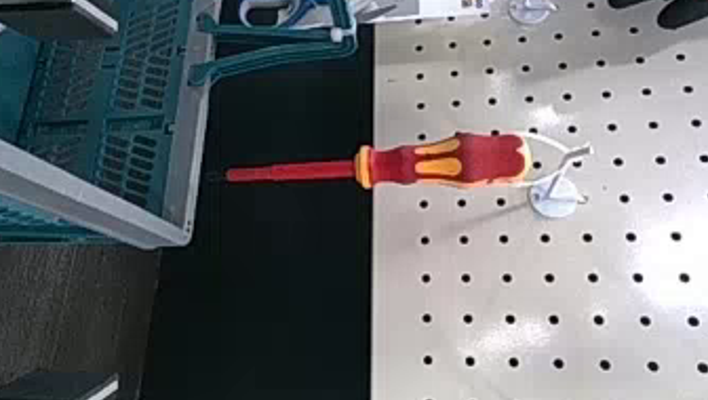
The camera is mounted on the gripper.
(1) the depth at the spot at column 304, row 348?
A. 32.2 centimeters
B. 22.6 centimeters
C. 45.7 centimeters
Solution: C
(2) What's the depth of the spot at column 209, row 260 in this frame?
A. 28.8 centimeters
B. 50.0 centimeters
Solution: B
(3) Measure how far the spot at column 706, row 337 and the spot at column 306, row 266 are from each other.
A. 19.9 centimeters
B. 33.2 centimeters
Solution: B
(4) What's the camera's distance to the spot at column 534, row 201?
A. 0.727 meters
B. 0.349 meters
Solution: B
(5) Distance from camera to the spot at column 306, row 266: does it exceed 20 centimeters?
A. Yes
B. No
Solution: A
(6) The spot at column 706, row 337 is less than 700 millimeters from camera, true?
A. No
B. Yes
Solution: B
